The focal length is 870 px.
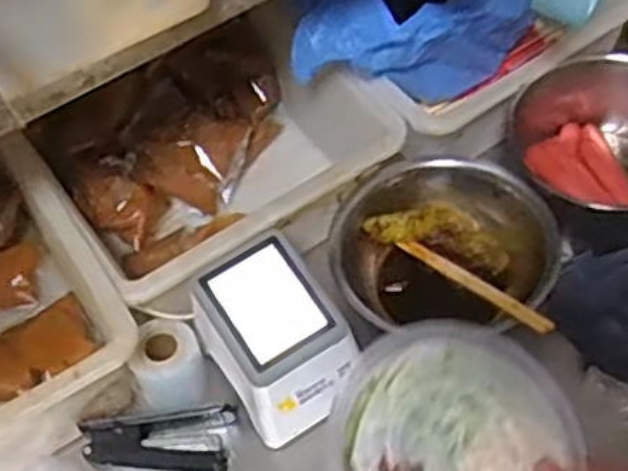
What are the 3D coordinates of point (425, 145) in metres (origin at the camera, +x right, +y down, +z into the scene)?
(0.105, -0.084, 0.822)

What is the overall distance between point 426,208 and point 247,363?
237 mm

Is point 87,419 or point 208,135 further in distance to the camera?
point 208,135

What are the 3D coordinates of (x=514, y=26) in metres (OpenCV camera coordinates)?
(0.191, -0.198, 0.831)

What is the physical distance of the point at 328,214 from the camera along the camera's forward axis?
2.420ft

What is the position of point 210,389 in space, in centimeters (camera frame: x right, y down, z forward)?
(-8.6, 12.8, 72.0)

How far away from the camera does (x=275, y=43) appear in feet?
2.756

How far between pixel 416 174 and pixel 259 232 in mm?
178

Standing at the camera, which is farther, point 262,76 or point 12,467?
point 262,76

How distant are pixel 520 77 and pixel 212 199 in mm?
297

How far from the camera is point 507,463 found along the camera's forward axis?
528 mm

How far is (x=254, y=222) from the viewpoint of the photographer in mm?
690

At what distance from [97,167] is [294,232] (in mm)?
215

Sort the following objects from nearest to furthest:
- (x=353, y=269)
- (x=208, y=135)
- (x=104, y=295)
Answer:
1. (x=104, y=295)
2. (x=353, y=269)
3. (x=208, y=135)

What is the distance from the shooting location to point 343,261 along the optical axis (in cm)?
72.0

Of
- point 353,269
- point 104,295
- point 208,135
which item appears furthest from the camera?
point 208,135

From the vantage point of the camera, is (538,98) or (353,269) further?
(538,98)

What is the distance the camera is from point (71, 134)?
2.649ft

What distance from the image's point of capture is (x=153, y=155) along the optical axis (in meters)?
0.811

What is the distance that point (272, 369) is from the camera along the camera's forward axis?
2.106ft

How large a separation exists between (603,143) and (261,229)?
0.352m

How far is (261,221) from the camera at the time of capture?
27.23 inches

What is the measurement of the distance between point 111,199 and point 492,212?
34.5 cm
